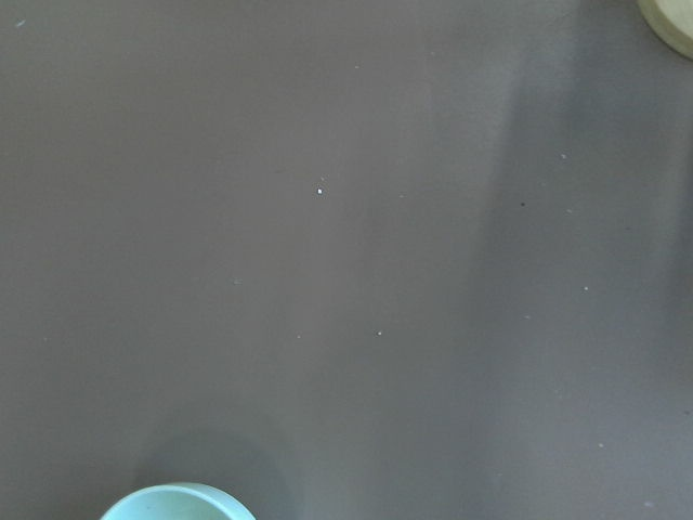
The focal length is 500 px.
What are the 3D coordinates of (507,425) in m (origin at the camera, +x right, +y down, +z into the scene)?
(0.107, 0.112, 0.335)

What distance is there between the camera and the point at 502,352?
13.45 inches

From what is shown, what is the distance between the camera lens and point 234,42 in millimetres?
416

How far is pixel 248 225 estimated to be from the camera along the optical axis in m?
0.393

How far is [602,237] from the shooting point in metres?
0.338

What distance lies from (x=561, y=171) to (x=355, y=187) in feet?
0.479

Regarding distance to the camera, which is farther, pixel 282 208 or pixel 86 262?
pixel 86 262

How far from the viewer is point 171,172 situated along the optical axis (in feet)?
1.355

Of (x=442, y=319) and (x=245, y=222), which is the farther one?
(x=245, y=222)

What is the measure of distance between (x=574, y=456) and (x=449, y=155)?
22.1 centimetres

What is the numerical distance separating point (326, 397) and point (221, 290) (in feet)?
0.378

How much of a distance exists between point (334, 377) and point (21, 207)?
1.039ft

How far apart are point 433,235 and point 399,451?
0.153 metres

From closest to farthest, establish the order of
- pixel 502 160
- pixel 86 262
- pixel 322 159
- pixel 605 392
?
pixel 605 392 < pixel 502 160 < pixel 322 159 < pixel 86 262

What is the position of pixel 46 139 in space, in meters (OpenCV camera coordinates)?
(-0.268, -0.106, 0.443)

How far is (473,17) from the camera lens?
376 millimetres

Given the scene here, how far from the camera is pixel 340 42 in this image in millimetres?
396

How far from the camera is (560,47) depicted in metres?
0.360

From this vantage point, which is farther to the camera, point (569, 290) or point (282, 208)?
point (282, 208)

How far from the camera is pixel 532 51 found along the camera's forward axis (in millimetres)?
364

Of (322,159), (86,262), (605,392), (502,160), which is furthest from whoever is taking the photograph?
(86,262)

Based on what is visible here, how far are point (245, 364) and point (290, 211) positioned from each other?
121 millimetres

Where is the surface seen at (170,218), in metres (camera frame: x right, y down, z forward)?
(-0.144, -0.033, 0.408)
